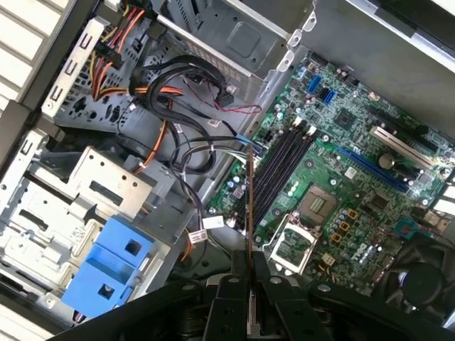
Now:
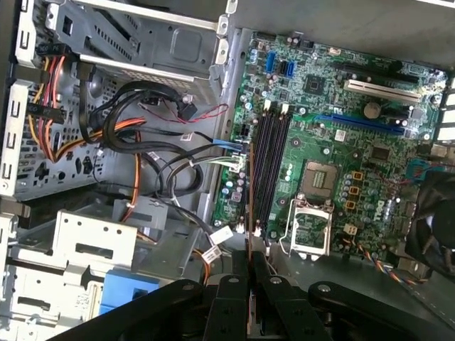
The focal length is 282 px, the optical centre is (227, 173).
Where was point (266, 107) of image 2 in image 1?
[295, 123]
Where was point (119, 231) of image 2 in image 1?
[134, 184]
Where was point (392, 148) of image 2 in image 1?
[391, 201]
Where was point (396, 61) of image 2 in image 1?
[423, 125]
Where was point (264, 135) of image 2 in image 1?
[283, 147]
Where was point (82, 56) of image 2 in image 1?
[159, 16]
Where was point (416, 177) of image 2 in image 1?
[404, 234]
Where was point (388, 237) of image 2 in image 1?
[358, 278]
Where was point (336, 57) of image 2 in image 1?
[373, 102]
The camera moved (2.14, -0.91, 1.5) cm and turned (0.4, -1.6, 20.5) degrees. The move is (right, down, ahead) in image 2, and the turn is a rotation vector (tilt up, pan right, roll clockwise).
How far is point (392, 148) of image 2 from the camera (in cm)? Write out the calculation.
Same point in image 1: (391, 201)
Lens distortion: small
With the camera's turn undone = (391, 201) rotated by (-0.4, 1.6, -20.5) degrees = (401, 142)
Disparity in x = 401 - 392 = 9 px, too small to triangulate
Depth ≈ 34.3 cm
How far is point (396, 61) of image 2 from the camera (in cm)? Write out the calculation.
Same point in image 1: (423, 125)
Lens distortion: small
With the camera's turn undone = (423, 125) rotated by (-0.4, 1.6, -20.5) degrees = (405, 58)
Disparity in x = 405 - 396 = 9 px, too small to triangulate
Depth ≈ 32.7 cm
